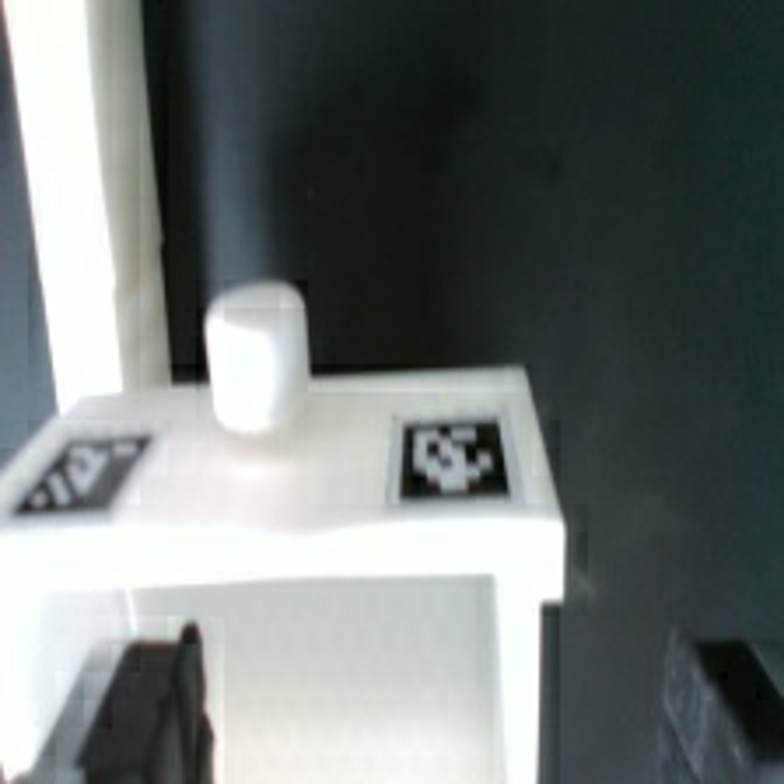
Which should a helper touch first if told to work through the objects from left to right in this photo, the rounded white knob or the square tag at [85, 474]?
the square tag
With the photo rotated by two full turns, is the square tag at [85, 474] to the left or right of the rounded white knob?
left
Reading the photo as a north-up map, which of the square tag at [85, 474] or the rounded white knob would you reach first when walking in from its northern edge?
the rounded white knob
